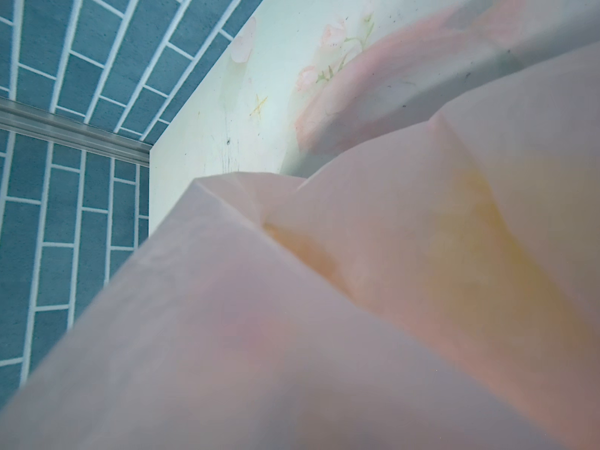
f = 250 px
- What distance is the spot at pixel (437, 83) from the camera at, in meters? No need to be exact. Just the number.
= 0.15
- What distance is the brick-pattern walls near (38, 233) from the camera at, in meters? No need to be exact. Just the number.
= 0.44
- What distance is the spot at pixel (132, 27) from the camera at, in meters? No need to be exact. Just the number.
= 0.36
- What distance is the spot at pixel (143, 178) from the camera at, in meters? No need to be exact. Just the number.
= 0.57
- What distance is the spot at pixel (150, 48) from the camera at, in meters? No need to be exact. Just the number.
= 0.38
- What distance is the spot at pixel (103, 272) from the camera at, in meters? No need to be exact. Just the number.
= 0.48
